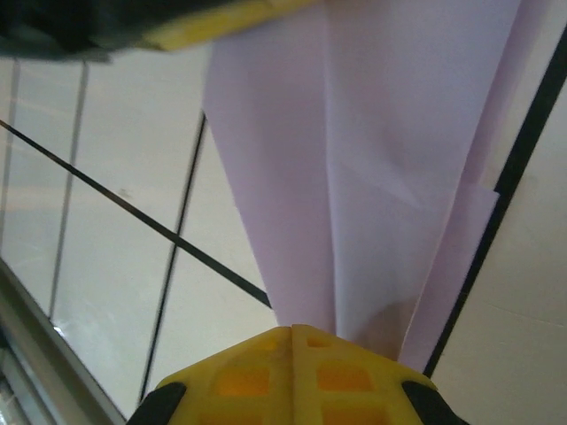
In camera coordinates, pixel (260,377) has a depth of 71 millimeters.
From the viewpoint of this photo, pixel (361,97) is 94 millimeters away.
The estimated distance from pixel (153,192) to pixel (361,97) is 97 millimeters.
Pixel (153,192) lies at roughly 150 millimeters from the camera.
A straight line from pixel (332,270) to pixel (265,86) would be 62 millimeters long.
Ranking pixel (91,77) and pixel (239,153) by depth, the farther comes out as pixel (91,77).
